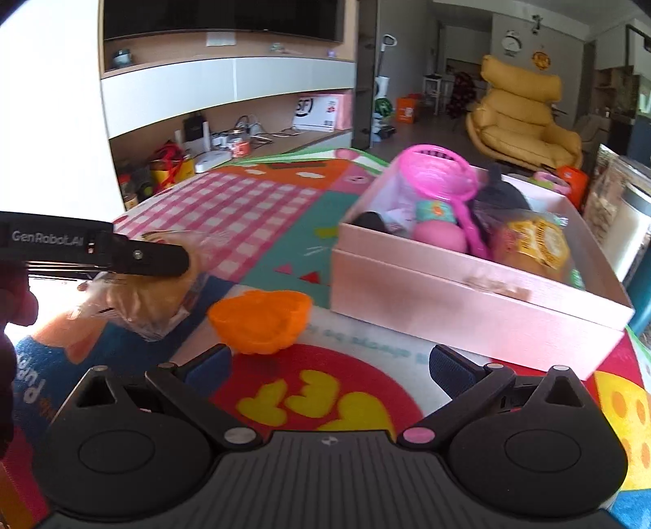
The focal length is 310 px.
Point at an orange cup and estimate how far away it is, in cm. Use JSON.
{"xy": [261, 324], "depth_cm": 16.0}
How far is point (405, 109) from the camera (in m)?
3.522
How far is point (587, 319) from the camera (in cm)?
12.8
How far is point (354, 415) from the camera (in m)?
0.146
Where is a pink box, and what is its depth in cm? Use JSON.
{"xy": [468, 309], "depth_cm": 16.0}
